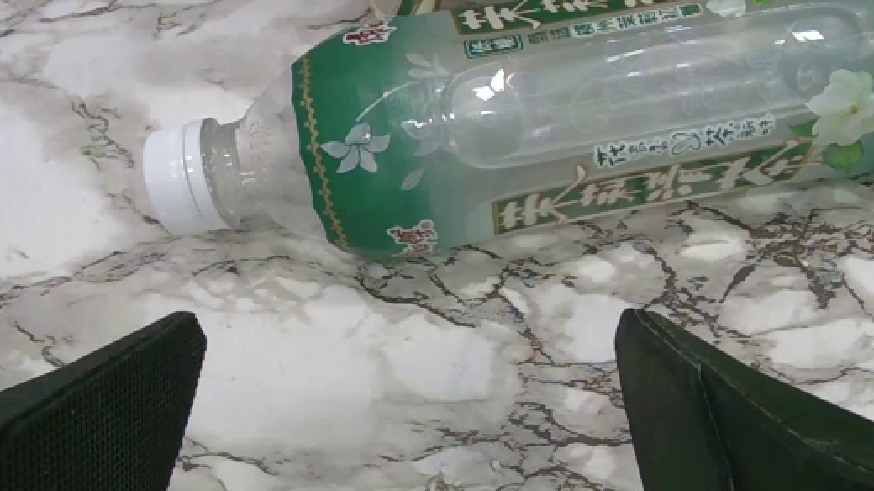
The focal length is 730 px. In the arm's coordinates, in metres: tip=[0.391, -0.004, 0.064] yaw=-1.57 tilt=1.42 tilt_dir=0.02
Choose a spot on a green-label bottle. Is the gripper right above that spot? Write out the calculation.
Green-label bottle: pixel (804, 63)
Spot straight below the gripper: (434, 411)
Error right in the image ≈ 0.095 m
Error up in the image ≈ 0.062 m
Image right, in the arm's axes = (cos(yaw), sin(yaw)) = (cos(-1.57), sin(-1.57)) = (0.001, -1.000)
Image up, in the arm's axes = (-sin(yaw), cos(yaw)) = (1.000, 0.001)
Move = error right · image right + error up · image up = 0.095 · (0.001, -1.000) + 0.062 · (1.000, 0.001) = (0.062, -0.095) m
Target = tip + move = (0.391, -0.004) + (0.062, -0.095) = (0.453, -0.099) m
Distance to move = √(0.062² + (-0.095)²) = 0.113 m
Lined up (within 0.02 m)? 0.113 ≥ 0.02, so no
